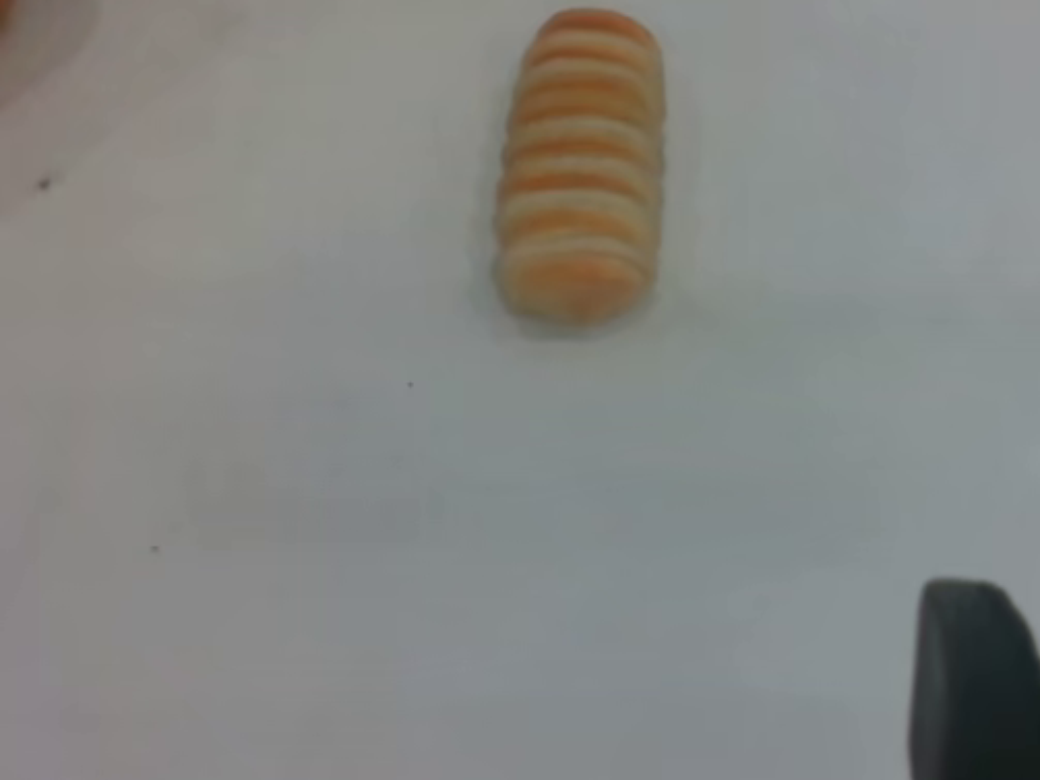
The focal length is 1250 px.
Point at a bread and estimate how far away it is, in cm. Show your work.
Pixel: (582, 183)
Opposite edges: (506, 161), (661, 174)
Size in pixels = √((661 - 506)² + (174 - 161)²) = 156 px
True size ≈ 6.0 cm
Depth = focal length · true size / size in pixels = 1250 · 6.0 / 156 = 48.1 cm
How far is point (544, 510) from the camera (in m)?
0.450
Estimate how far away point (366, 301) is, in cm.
49.1
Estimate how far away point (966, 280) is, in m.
0.508
